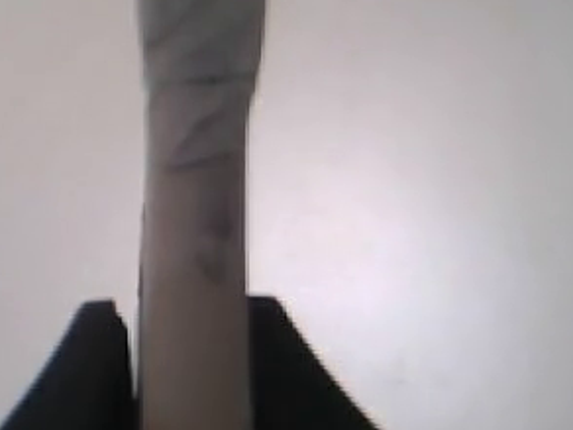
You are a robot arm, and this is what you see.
1. Camera distance of the spot at pixel (338, 419)?
About 9.0 cm
2. Judging by depth only, is the spot at pixel (159, 313) nearer to the viewer than the spot at pixel (293, 303)?
Yes
3. How far apart, point to point, are the spot at pixel (159, 313) and the spot at pixel (248, 2)?
About 3.1 cm
4. For the spot at pixel (405, 177) and the spot at pixel (205, 258), how much farther from the camera is the first?
About 46.1 cm
5. Based on this photo, what's the distance between the spot at pixel (293, 303) and the spot at pixel (338, 419)?
About 36.1 cm
6. Give the depth of the spot at pixel (248, 2) relative to the camera.
About 9.5 cm
7. Depth reading at the spot at pixel (389, 93)?
About 63.4 cm
